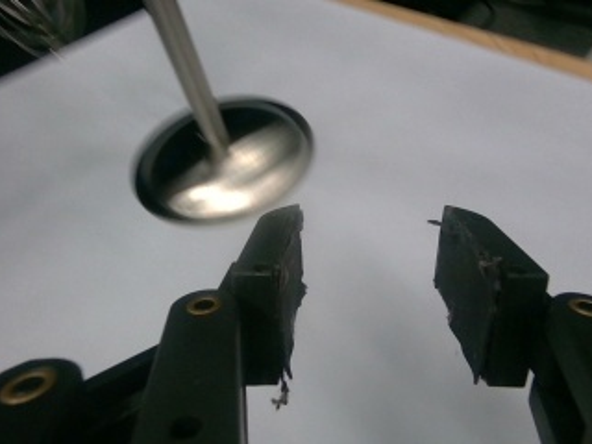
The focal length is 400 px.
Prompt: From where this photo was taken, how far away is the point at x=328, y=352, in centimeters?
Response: 22.0 cm.

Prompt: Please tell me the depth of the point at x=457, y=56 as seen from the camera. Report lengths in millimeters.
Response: 369 mm.

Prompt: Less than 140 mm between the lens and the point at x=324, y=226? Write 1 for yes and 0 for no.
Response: 0

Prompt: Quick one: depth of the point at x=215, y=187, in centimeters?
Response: 30.6 cm.

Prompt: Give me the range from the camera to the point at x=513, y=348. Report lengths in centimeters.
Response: 7.1 cm.

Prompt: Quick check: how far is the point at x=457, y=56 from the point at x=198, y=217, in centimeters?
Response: 28.1 cm.

